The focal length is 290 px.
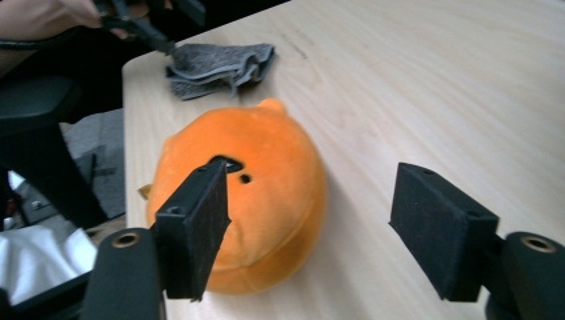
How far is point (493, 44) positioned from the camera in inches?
13.80

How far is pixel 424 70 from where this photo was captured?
0.34 metres

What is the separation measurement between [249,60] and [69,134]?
171.7 cm

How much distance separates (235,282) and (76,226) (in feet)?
1.71

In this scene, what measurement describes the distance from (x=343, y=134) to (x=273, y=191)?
0.536 feet

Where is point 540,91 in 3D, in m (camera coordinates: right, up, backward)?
(0.260, 0.069, -0.290)

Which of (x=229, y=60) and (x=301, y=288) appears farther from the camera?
(x=229, y=60)

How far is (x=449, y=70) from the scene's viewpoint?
1.102 feet

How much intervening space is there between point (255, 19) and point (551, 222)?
49.5 cm

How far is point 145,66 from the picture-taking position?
19.11 inches

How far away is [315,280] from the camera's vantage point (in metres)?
0.21

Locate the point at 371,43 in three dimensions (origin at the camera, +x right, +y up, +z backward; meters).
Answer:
(0.123, 0.162, -0.402)

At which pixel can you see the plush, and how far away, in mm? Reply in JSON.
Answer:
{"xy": [259, 180], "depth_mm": 161}

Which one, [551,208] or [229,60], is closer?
[551,208]

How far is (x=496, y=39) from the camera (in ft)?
1.17

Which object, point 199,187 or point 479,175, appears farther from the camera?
point 479,175

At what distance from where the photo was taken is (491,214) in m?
0.07

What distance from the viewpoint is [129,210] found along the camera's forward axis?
291mm
